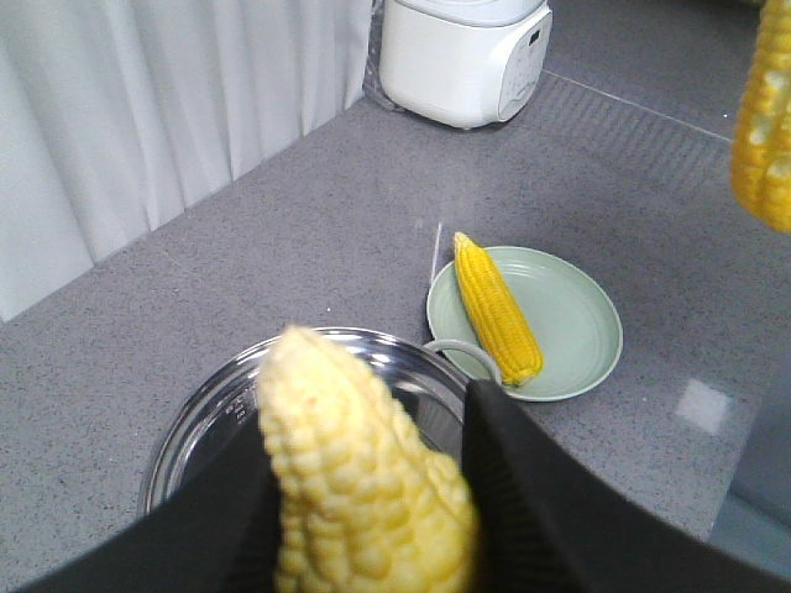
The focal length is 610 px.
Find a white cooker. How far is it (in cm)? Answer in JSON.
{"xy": [464, 56], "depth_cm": 78.8}
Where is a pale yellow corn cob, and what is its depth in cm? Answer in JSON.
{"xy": [360, 470], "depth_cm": 8.9}
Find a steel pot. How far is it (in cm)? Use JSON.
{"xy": [186, 433], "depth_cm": 41.1}
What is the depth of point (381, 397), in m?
0.097
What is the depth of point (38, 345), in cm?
60.1
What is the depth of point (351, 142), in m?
0.859
